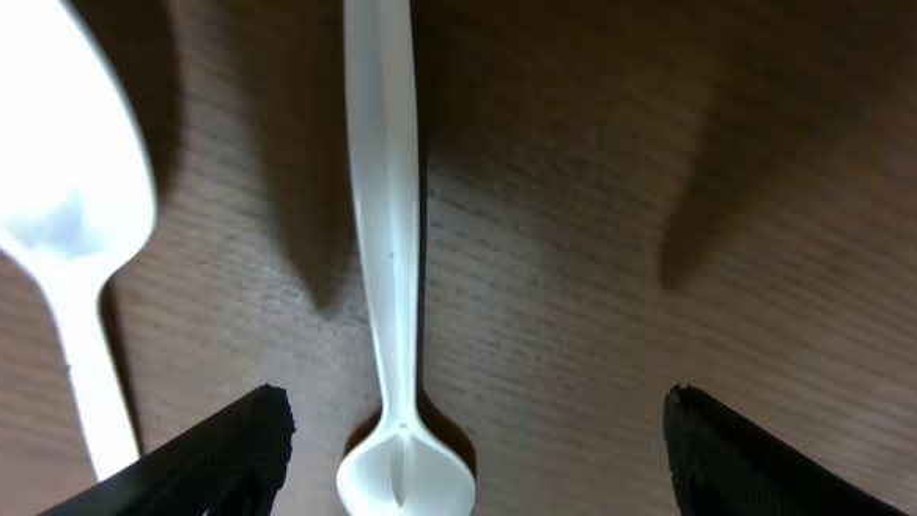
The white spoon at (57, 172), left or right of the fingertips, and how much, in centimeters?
7.1 to the left
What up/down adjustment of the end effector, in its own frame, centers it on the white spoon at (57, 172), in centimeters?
4.3 up
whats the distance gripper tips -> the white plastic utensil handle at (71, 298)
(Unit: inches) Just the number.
3.4
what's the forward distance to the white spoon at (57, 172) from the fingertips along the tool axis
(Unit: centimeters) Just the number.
1.3
